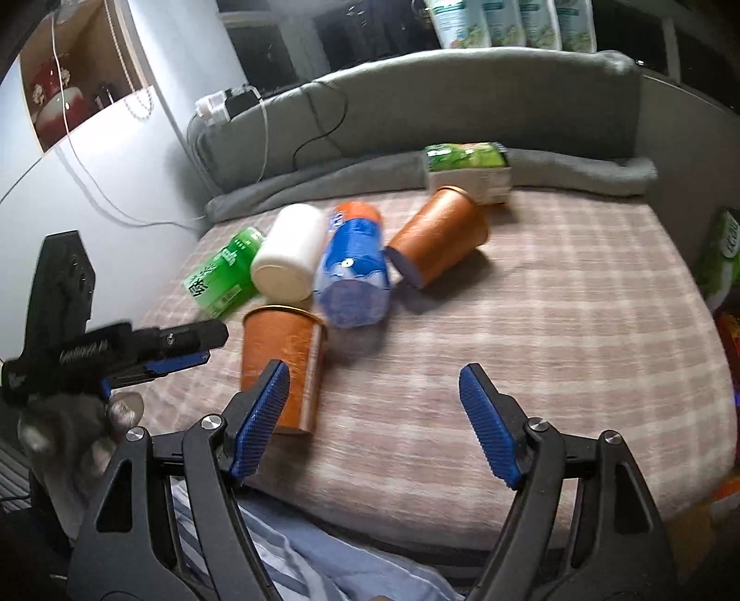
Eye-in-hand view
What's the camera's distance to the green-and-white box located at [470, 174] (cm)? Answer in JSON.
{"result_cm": 28.4}
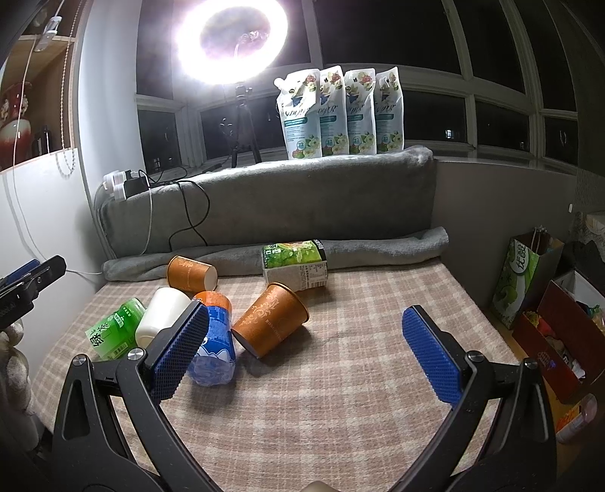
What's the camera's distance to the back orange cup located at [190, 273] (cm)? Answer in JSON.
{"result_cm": 38.8}
